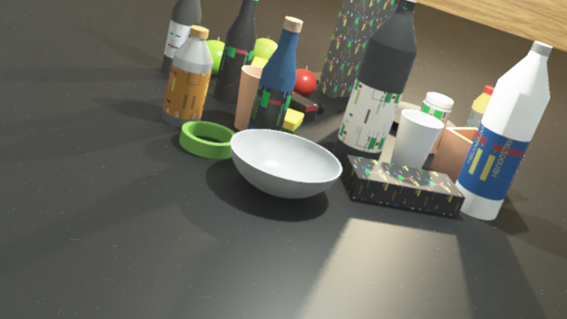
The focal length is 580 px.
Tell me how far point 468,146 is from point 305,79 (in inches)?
16.67

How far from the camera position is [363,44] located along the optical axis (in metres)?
1.425

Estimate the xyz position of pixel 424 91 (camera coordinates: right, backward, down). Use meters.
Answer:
(0.434, -1.772, -0.210)

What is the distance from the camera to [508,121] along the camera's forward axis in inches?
37.00

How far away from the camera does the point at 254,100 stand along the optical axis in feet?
3.324

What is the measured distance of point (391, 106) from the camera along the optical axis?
40.04 inches

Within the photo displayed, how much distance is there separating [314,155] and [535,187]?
0.565 meters

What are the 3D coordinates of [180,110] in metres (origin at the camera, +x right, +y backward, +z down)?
(-0.177, -1.018, -0.084)

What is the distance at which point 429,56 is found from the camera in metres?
2.364

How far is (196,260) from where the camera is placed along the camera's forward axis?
691mm

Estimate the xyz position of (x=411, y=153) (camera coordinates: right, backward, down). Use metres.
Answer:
(0.238, -1.078, -0.012)

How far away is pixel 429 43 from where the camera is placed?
2.664 meters

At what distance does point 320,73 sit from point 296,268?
3.106ft

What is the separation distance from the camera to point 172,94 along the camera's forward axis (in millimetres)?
1013

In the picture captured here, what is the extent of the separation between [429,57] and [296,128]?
134.3cm

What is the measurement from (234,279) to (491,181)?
0.521 m

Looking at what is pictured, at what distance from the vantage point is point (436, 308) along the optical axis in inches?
28.50

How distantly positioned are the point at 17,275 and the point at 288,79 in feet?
1.737
